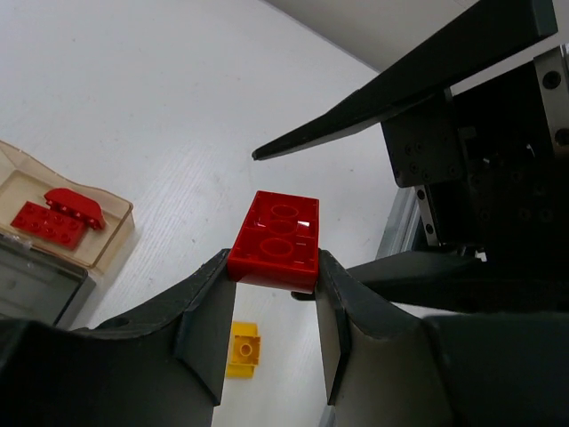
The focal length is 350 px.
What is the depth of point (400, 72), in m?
0.136
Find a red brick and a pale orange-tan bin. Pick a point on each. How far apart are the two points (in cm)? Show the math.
Red brick: pixel (276, 240), depth: about 13.4 cm
Pale orange-tan bin: pixel (112, 238), depth: about 35.6 cm
Difference in the image plane: about 17.6 cm
Depth difference = 35.6 - 13.4 = 22.2 cm
Straight-line distance = sqrt(difference in the image plane^2 + depth difference^2) = sqrt(17.6^2 + 22.2^2) = 28.3 cm
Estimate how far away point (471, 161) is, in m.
0.157
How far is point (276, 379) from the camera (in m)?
0.418
